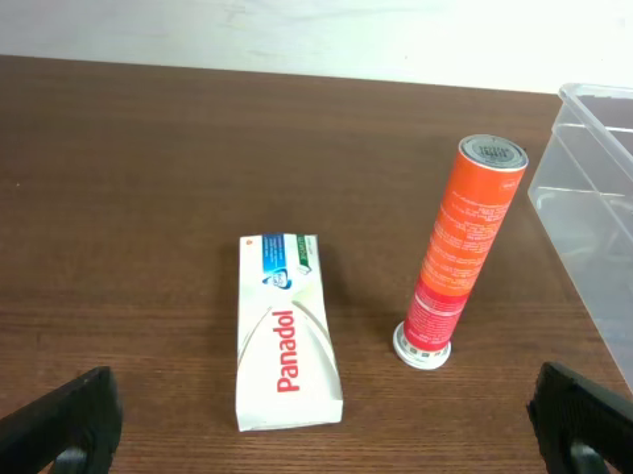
How much is the distance from the point at (257, 204) to the point at (549, 29)? Give it in cm. Digits only.
=> 44.6
I want to know how far the point at (422, 432) is from the camera. Give it in cm. Digits only.
=> 22.1
More than 27 cm between the camera and the point at (602, 44)? Yes or no?
=> Yes
Say whether the point at (187, 274) sits closer to the lens than the point at (257, 204) does. Yes or no?
=> Yes
Depth of the point at (413, 404) from the viewer? Give it in cm. Digits only.
=> 23.2
From this vantage point, how far off is the point at (91, 253)? Give it in cm. Digits only.
=> 30.3
Estimate how far the point at (413, 404) lies from the point at (422, 432) in the physical scene. Give it in cm. Digits only.
=> 1.5
